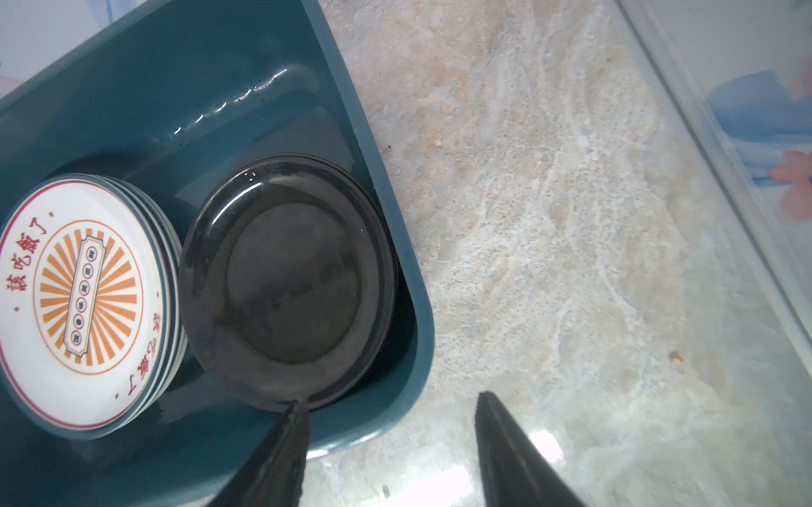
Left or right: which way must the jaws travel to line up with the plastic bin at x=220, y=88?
Left
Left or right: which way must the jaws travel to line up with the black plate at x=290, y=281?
Left
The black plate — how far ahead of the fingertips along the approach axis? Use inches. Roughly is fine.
~4 inches
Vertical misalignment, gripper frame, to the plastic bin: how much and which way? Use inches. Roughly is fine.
Up: 4 inches
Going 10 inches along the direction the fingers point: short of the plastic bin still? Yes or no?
No
